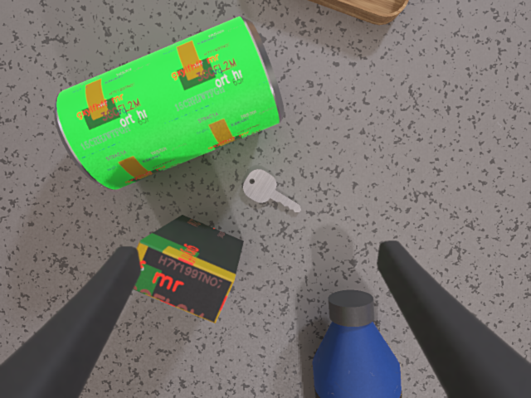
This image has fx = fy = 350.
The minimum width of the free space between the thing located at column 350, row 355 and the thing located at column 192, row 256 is 0.067 metres.
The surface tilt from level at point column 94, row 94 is 29°.
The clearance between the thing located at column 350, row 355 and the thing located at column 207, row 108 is 0.122 metres.
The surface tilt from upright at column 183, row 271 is 90°.
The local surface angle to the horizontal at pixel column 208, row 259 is 90°.
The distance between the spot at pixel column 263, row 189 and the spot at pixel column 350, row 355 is 0.124 metres.
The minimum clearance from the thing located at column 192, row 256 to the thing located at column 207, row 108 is 0.032 metres.
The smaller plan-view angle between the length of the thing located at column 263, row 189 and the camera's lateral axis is 32°.
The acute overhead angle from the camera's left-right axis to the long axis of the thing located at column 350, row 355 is 85°.
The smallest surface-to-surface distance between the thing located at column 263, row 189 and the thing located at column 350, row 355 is 0.062 metres.
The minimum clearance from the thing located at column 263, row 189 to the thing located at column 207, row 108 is 0.030 metres.
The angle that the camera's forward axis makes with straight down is 6°.
